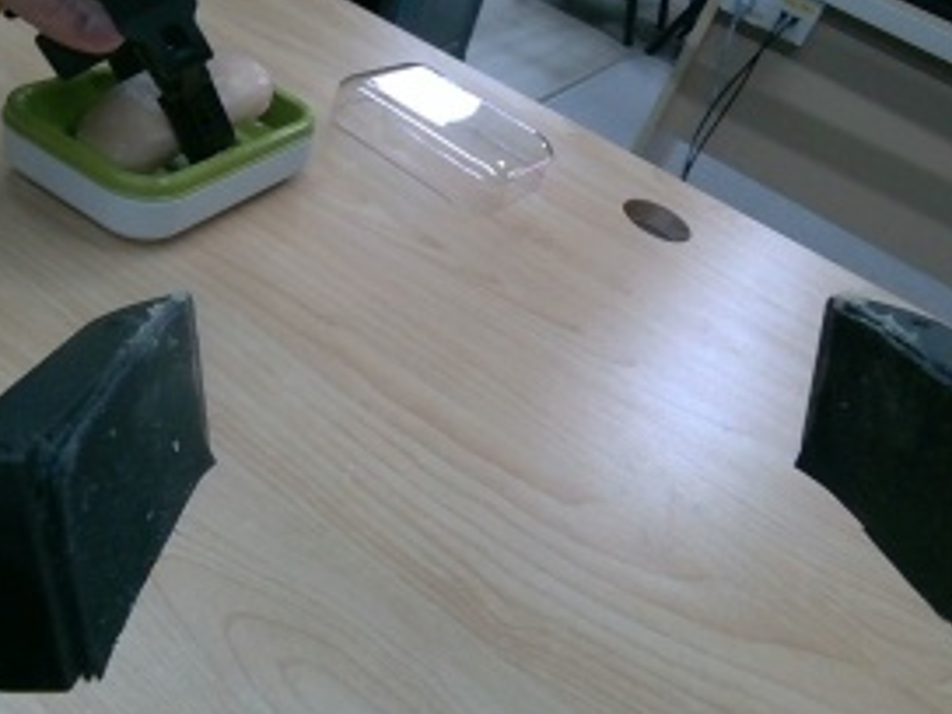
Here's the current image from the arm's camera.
Which object, the dish or the lid, has more distance to the camera?
=> the lid
Roughly how far is the soap seen at (145, 120) from the dish seen at (99, 187) in the actual scene?
=> roughly 1.5 in
Give me the depth of the soap.
=> roughly 13.0 in
Could you tell me how long the lid is in the real world?
=> roughly 5.0 in
